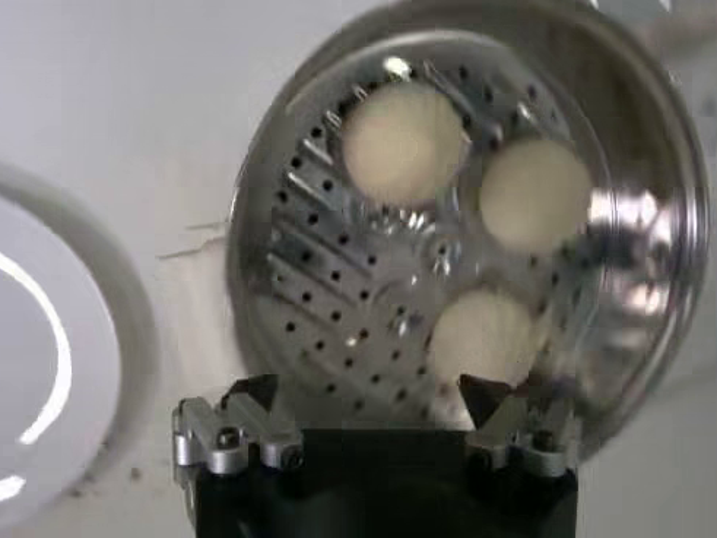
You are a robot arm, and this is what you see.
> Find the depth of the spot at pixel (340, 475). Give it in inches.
about 5.6 inches
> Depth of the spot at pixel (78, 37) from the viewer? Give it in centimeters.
about 38.7 centimeters
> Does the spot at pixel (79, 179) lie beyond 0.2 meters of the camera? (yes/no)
yes
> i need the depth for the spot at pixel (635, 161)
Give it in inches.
about 13.1 inches
